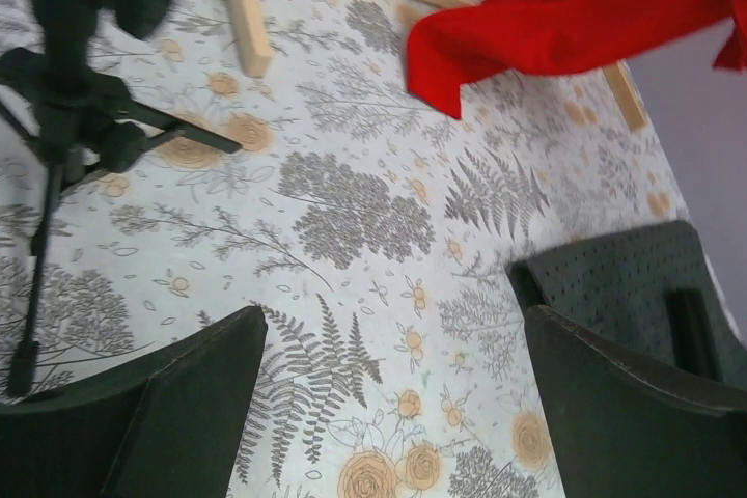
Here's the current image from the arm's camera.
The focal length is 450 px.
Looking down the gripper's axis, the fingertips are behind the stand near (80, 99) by 64 mm.
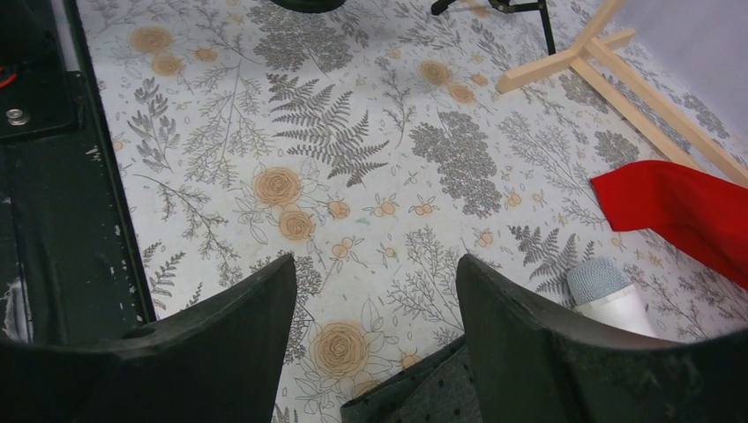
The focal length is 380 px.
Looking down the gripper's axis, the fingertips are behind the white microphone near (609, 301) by 54 mm.
